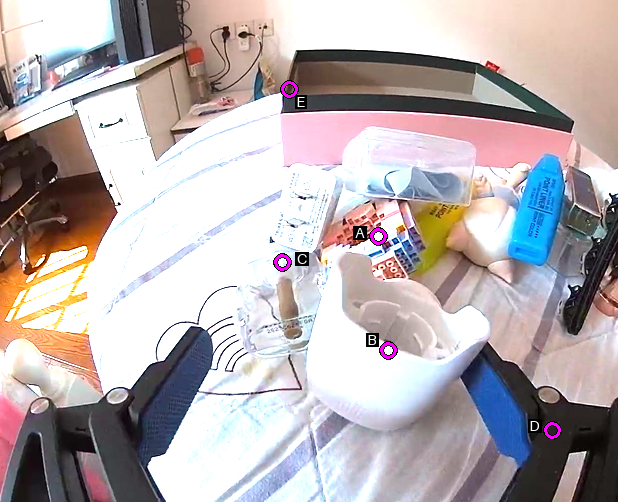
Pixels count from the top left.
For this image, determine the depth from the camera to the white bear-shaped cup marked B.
7.9 centimeters

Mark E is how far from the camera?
26.0 centimeters

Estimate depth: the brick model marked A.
13.6 centimeters

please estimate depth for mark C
16.7 centimeters

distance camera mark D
4.7 centimeters

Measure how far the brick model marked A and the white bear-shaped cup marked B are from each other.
6.7 centimeters

